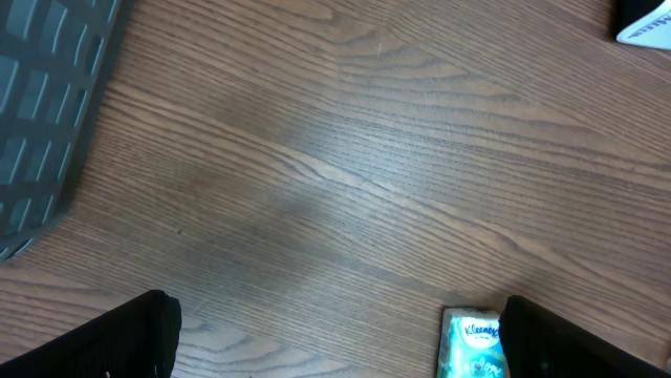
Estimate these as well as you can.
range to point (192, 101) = 275 millimetres.
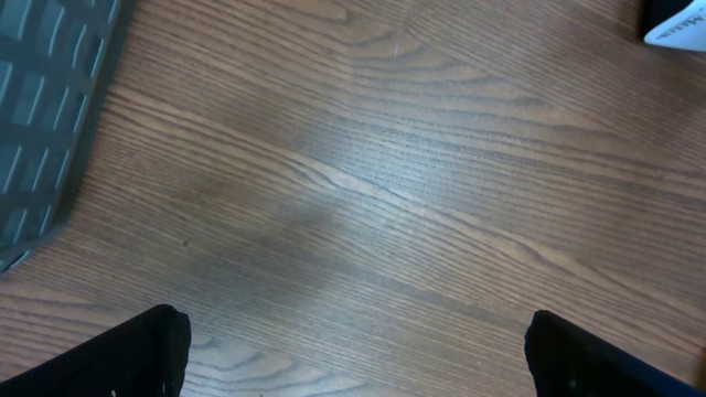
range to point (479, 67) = 304 millimetres.
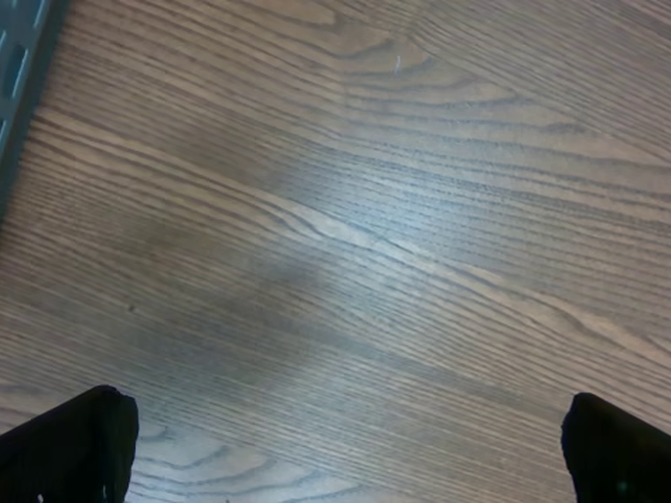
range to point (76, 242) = 276 millimetres.
